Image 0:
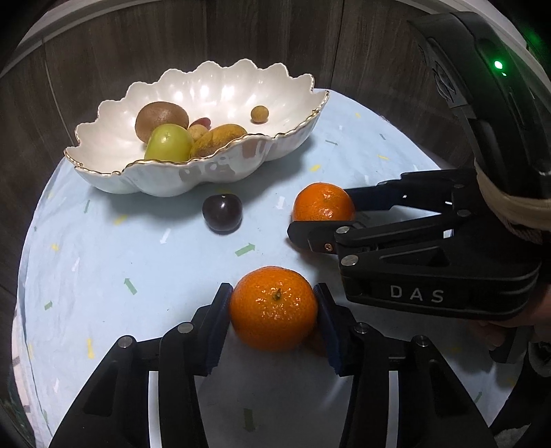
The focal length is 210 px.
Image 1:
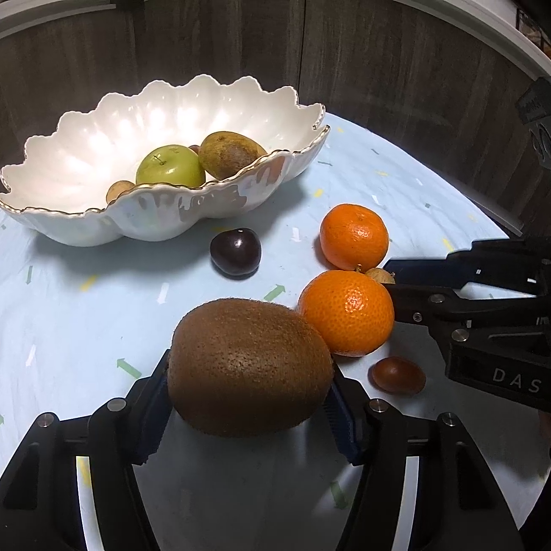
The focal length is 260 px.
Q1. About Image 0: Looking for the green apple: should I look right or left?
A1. Left.

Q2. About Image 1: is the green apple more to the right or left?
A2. Left.

